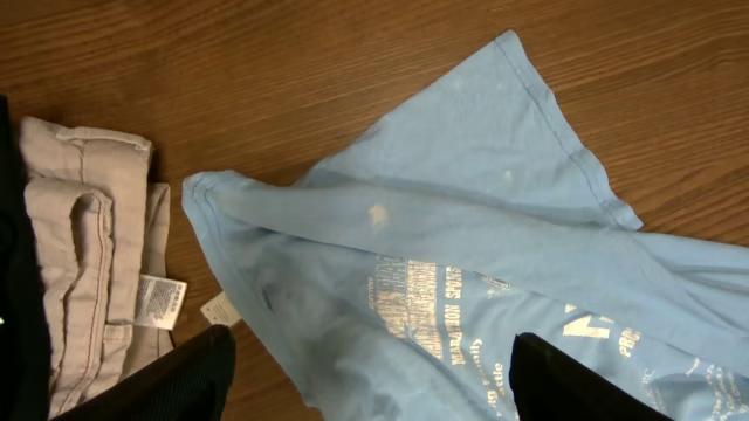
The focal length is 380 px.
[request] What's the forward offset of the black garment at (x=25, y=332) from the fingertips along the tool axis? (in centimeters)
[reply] 10.0cm
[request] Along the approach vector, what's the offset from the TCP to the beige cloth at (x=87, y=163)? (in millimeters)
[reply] 170mm
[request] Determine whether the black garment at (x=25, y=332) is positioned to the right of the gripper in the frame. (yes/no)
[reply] no
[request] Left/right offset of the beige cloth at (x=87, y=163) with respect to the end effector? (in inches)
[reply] left: 7.6in
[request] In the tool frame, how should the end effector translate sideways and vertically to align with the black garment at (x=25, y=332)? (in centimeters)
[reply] left: 21.1cm, down: 9.4cm
